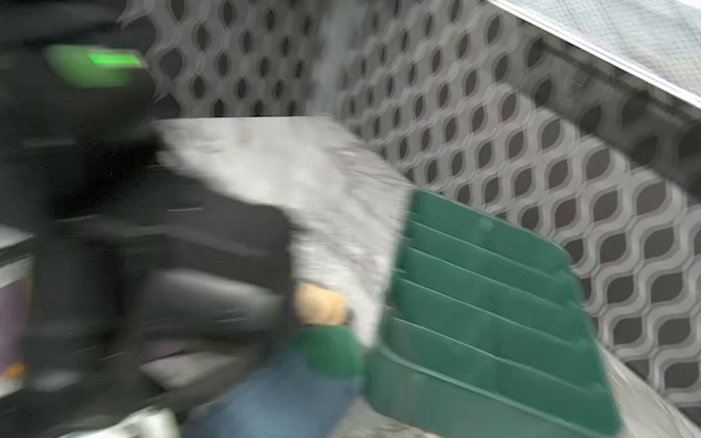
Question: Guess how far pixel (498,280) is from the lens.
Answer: 52.7 centimetres

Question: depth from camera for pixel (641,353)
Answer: 55.2 centimetres

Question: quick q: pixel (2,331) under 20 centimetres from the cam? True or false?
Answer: false

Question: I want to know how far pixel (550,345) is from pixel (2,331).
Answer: 49.3 centimetres

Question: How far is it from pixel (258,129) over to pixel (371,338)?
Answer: 45.0 centimetres

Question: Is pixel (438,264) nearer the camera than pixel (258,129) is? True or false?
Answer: true

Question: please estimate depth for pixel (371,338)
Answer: 45.7 centimetres

